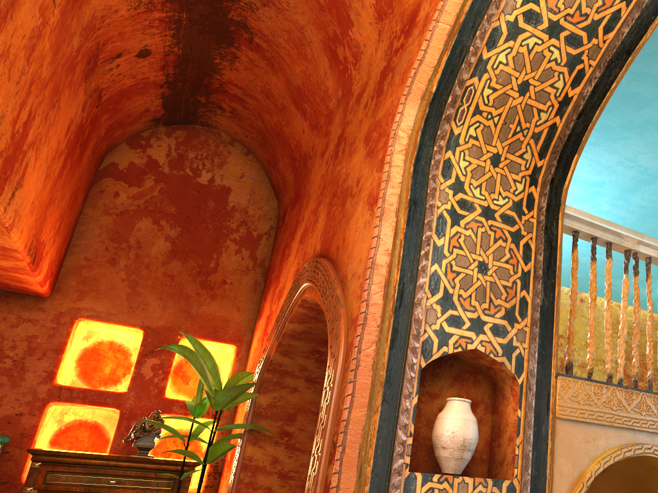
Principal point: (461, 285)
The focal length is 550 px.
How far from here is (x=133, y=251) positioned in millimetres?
6202

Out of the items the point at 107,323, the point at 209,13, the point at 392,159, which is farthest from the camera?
the point at 107,323

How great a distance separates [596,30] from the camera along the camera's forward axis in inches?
124

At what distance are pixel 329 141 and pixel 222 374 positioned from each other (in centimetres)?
361

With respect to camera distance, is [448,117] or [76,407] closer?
[448,117]

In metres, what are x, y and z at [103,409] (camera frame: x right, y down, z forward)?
(-3.92, 1.36, 6.03)

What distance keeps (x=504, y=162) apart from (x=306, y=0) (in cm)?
272

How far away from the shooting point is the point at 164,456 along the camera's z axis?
6559 millimetres

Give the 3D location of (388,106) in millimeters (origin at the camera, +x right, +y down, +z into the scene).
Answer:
(-501, -1186, 3628)

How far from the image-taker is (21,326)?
554 centimetres

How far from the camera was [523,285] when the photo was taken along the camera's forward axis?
3260 mm

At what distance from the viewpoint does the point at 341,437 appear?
256 cm

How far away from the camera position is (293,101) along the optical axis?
18.9 feet

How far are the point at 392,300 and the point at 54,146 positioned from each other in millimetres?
3522

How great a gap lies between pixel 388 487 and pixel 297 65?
4.38 metres

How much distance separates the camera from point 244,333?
6589mm

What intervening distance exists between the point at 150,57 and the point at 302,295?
118 inches

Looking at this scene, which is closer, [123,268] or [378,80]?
[378,80]

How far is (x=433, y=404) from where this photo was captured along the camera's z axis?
10.1 ft

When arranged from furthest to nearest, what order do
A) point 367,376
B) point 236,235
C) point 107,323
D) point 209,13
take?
1. point 236,235
2. point 107,323
3. point 209,13
4. point 367,376

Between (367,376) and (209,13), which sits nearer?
(367,376)

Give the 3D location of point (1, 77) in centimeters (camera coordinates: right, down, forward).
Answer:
(-257, -115, 304)

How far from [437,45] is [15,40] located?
2.39m
